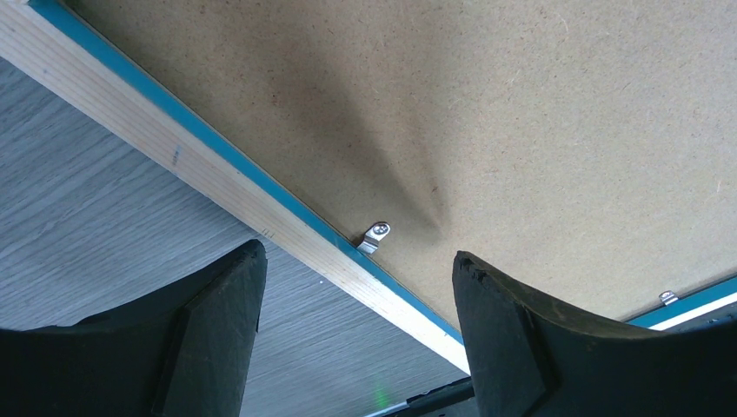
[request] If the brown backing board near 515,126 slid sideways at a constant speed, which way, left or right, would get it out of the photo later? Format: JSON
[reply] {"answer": "left"}
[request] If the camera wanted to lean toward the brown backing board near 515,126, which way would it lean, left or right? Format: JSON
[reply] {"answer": "right"}
